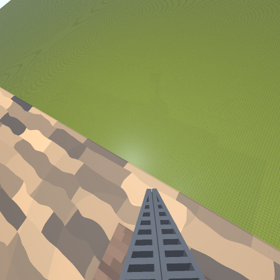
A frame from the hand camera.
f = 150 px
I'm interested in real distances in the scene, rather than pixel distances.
measured distance point (x=87, y=218) to point (x=187, y=170): 29.4 inches
which farther point (x=167, y=115) vs point (x=36, y=76): point (x=36, y=76)
deeper object, point (x=187, y=170) vs point (x=71, y=123): point (x=71, y=123)
3D distance between point (x=36, y=76) and point (x=209, y=106): 70.2 inches
point (x=209, y=106) depth estimate: 39.5 inches
measured depth of point (x=94, y=114): 47.7 inches
